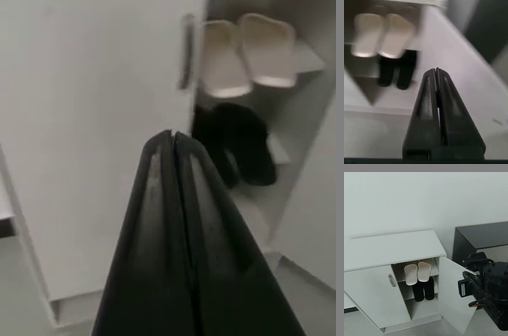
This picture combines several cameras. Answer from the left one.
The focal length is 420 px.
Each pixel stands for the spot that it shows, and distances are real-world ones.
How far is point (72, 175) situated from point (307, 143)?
376 millimetres

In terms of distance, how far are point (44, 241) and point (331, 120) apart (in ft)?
1.434

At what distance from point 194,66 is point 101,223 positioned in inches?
10.70

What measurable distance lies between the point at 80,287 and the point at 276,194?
1.302 feet

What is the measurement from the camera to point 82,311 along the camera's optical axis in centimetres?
83.9

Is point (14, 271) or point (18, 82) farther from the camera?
point (14, 271)

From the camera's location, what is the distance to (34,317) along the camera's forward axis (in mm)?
842

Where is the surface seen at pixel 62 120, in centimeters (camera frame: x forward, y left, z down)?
(44.7, 11.6, -5.1)

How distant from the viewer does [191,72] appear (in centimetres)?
44.7

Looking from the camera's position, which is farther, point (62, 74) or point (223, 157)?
point (223, 157)

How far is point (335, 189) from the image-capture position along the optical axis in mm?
659

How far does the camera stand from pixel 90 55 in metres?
0.400

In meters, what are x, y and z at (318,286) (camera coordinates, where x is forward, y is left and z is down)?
(0.943, -0.325, 0.259)

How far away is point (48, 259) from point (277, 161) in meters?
0.414

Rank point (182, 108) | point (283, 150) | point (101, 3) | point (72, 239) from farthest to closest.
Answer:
point (283, 150) → point (72, 239) → point (182, 108) → point (101, 3)

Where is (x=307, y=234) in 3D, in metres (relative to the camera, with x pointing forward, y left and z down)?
(0.751, -0.239, 0.115)

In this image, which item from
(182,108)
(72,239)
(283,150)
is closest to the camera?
(182,108)

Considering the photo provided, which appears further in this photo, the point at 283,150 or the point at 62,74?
the point at 283,150

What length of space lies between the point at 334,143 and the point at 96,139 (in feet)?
1.134

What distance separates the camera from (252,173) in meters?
0.704

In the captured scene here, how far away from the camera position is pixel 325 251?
2.436ft

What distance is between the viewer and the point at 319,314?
905mm

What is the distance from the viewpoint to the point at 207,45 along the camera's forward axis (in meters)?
0.571
